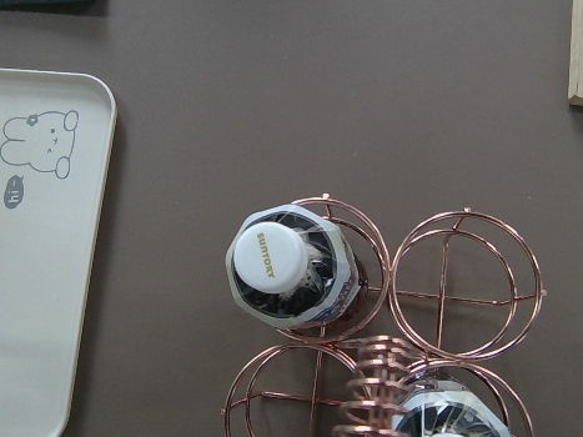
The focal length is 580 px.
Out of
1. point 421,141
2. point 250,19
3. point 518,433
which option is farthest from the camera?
point 250,19

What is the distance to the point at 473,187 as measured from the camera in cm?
46.2

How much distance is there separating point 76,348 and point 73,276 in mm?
57

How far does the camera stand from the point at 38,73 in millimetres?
500

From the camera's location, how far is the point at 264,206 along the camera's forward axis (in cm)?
47.2

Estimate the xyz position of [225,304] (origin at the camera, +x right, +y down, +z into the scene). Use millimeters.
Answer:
(-52, 67, 460)

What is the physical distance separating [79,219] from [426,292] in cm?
28.5

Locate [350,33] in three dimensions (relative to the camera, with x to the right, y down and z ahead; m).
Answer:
(0.050, -0.159, 0.495)

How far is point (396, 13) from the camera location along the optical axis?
1.624 ft

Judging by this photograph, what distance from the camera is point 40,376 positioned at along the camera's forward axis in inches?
18.05

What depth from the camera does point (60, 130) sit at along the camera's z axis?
0.49 m

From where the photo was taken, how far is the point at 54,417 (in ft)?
1.48

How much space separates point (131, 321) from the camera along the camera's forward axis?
0.46m

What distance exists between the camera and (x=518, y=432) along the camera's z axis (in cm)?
42.7

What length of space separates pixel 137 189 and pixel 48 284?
4.07 inches

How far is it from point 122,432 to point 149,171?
0.20 metres

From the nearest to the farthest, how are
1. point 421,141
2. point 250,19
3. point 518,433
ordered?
point 518,433 < point 421,141 < point 250,19

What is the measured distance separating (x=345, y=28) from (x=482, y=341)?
0.28m

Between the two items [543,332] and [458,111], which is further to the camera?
[458,111]

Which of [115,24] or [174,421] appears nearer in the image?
[174,421]

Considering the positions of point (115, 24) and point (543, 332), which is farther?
point (115, 24)

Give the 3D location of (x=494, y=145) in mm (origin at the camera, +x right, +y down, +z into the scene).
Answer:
(166, -60, 468)

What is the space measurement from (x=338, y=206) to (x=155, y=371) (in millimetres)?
192
